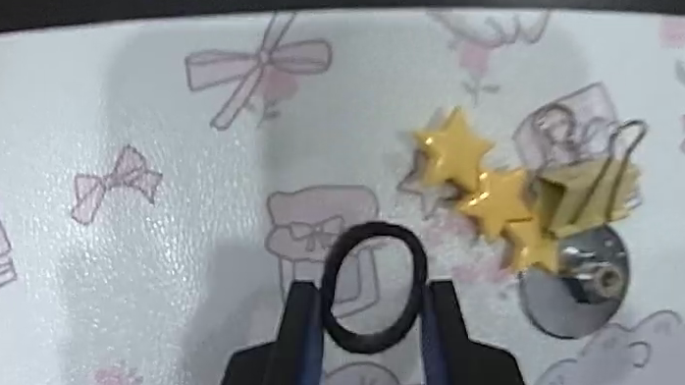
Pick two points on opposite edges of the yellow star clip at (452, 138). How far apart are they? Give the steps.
Actual span: about 2.1 cm
Edge pixels: (444, 182), (458, 107)
Span in the image = sqrt((458 - 444)^2 + (182 - 107)^2) = 76 px
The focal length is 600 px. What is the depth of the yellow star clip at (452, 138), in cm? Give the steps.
Distance from the camera = focal length * actual span / span in the image = 600 * 2.1 / 76 = 16.6 cm
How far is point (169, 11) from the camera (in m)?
0.164
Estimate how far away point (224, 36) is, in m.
0.166
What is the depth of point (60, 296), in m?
0.154
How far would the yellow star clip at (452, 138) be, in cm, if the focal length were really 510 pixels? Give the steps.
Distance from the camera = focal length * actual span / span in the image = 510 * 2.1 / 76 = 14.1 cm
